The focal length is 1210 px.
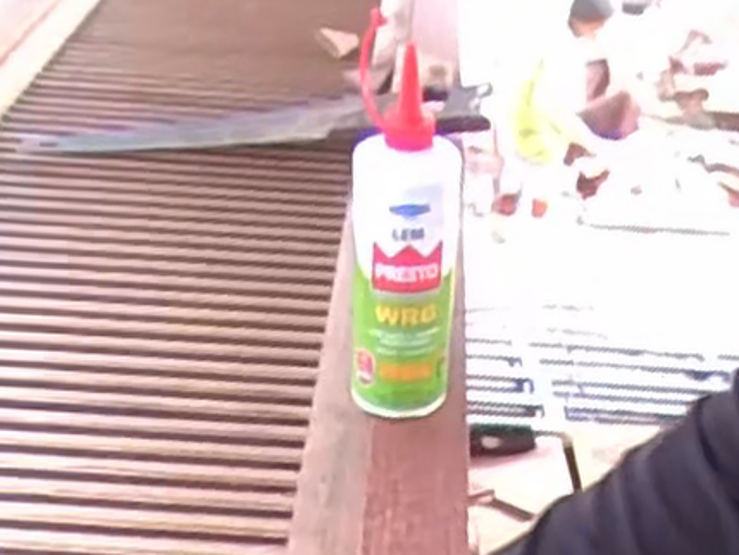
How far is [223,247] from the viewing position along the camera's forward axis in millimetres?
1119

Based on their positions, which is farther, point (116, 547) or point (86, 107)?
point (86, 107)

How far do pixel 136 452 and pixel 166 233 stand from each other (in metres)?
0.390

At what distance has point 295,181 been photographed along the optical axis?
1204mm

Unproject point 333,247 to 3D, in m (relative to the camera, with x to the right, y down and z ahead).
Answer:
(-0.033, -0.027, 1.099)

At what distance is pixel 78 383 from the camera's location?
2.923 ft

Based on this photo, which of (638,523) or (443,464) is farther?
(443,464)

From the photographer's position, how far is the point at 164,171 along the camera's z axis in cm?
123.7

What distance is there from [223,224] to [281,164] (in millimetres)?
105

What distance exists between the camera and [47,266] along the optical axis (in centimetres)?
109.7

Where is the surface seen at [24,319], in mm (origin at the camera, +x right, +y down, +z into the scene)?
(-275, 34, 972)

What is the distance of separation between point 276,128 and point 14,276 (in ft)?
1.076

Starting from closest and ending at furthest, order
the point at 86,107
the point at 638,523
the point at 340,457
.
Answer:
the point at 638,523 < the point at 340,457 < the point at 86,107

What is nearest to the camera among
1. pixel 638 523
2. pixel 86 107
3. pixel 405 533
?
pixel 638 523

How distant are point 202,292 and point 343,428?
0.280 m

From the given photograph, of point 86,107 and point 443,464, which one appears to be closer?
point 443,464

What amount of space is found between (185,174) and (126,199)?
6.3 cm

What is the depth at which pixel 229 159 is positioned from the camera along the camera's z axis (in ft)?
4.092

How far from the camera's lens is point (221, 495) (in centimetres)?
77.2

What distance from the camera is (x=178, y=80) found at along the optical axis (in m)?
1.462

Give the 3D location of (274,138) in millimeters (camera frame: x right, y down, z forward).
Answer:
(-96, -139, 1246)

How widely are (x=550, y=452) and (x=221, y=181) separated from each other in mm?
1120

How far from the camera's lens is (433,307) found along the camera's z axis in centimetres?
77.2
